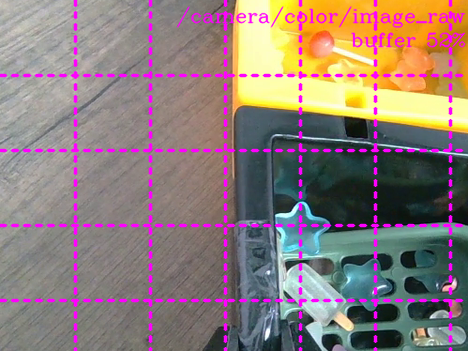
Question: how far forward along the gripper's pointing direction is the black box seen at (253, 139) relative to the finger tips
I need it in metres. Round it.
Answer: 0.03

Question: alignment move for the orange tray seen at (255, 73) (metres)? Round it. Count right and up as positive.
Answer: 0.00, 0.06

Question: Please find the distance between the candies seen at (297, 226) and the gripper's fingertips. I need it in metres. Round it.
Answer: 0.05

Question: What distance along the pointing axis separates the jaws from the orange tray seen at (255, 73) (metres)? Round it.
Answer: 0.04

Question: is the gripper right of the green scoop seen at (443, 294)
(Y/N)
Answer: N

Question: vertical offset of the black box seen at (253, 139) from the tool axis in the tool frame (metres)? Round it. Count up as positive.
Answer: 0.05

